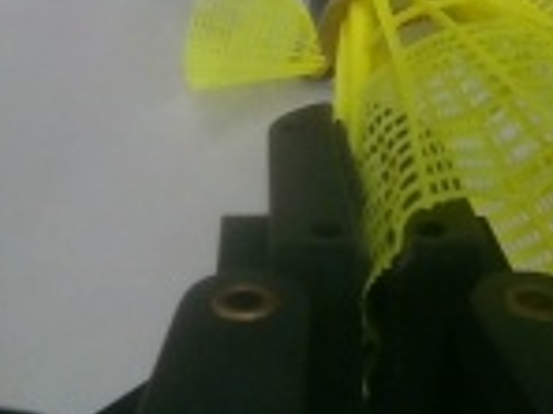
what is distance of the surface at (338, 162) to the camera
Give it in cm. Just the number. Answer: 9.5
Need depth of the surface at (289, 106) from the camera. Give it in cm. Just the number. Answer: 37.7
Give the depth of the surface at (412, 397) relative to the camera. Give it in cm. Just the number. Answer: 8.3
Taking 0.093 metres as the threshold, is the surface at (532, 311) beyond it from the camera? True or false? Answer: false
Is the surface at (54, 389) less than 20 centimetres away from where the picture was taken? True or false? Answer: false
